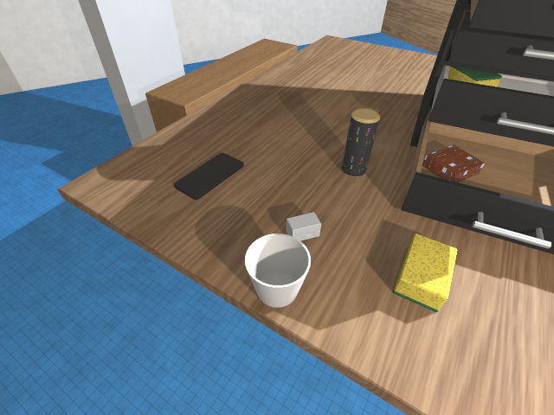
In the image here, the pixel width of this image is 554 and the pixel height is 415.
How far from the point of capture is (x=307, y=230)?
521 millimetres

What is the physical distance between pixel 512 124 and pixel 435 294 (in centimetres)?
34.3

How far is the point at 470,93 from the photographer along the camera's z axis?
1.849 feet

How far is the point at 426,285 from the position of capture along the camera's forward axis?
0.429 m

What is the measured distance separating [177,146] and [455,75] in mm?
682

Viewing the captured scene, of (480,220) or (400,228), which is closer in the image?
(480,220)

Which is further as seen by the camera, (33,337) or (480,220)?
(33,337)

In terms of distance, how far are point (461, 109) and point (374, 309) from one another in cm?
41.6

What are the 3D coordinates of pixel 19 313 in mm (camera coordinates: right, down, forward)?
(-913, 376, 1103)

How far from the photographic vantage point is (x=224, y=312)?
1.112 m

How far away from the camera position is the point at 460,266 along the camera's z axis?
50.0 centimetres

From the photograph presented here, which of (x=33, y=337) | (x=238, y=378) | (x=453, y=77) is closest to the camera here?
(x=453, y=77)

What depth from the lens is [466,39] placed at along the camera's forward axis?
56.7 centimetres

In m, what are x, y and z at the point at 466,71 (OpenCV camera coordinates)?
(0.434, -0.312, 0.713)

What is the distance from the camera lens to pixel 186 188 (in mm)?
618

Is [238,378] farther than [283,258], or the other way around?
[238,378]

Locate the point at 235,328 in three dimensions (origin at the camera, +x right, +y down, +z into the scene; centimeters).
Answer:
(-14.2, 41.6, 107.1)

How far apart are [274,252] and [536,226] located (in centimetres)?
41.2

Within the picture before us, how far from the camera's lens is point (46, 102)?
2.261 metres

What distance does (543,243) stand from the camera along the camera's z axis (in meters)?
0.465

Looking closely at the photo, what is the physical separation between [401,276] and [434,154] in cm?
33.8

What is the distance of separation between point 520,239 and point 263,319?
407 millimetres

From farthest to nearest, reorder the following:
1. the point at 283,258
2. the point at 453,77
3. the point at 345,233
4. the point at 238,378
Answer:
the point at 238,378
the point at 453,77
the point at 345,233
the point at 283,258
